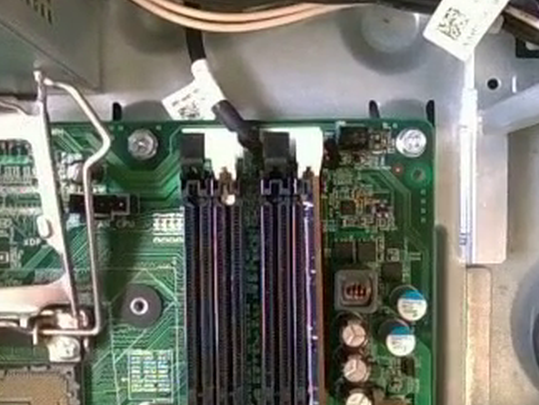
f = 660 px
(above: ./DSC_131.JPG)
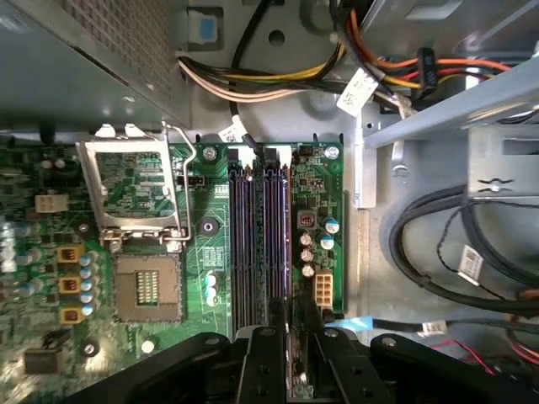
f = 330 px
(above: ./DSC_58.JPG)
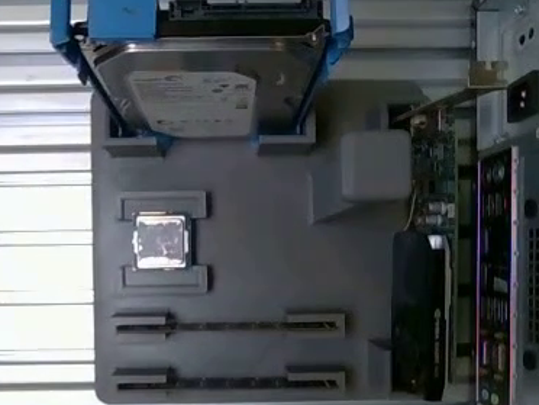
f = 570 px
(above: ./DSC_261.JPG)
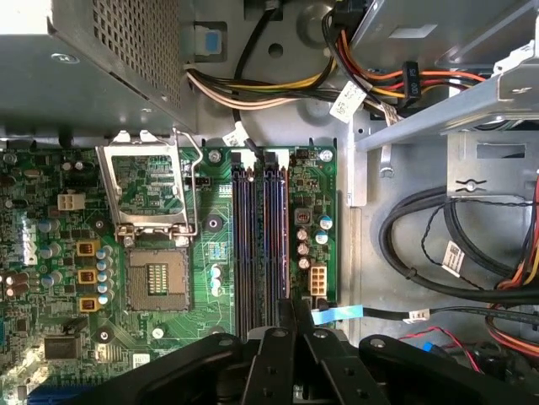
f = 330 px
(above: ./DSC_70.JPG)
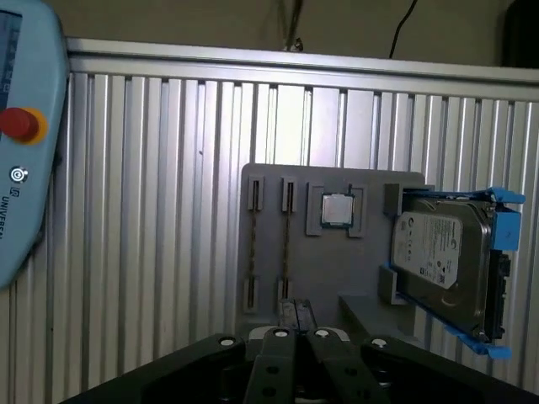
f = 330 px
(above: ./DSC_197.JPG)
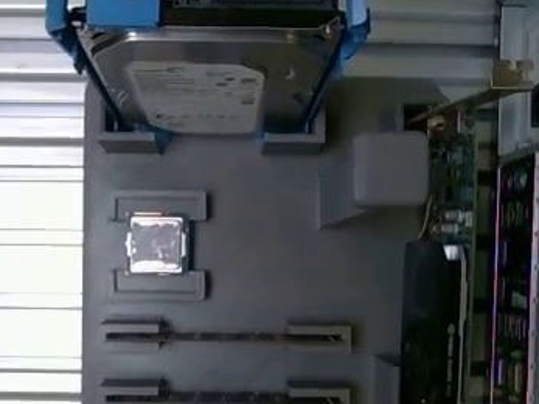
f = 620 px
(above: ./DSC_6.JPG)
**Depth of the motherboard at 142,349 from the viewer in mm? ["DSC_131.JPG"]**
Seen from the camera, the motherboard at 142,349 lies at a depth of 177 millimeters.

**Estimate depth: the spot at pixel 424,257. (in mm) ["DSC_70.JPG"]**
The camera is separated from the spot at pixel 424,257 by 236 millimeters.

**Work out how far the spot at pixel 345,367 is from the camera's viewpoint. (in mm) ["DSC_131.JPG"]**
The camera is separated from the spot at pixel 345,367 by 165 millimeters.

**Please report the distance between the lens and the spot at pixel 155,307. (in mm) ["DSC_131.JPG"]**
The z-distance from the camera to the spot at pixel 155,307 is 176 millimeters.

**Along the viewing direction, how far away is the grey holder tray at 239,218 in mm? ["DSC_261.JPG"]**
The grey holder tray at 239,218 lies at roughly 370 millimeters from the camera.

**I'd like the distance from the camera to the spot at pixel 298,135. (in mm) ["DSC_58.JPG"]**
From where the picture was taken, the spot at pixel 298,135 is about 205 millimeters away.

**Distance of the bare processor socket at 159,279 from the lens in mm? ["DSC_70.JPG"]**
The range from the camera to the bare processor socket at 159,279 is 219 millimeters.

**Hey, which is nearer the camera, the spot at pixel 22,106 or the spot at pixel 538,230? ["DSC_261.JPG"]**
Of the spot at pixel 538,230 and the spot at pixel 22,106, the one nearer the lens is the spot at pixel 538,230.

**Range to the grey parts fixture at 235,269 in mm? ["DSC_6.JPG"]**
The camera sees the grey parts fixture at 235,269 at a depth of 366 millimeters.

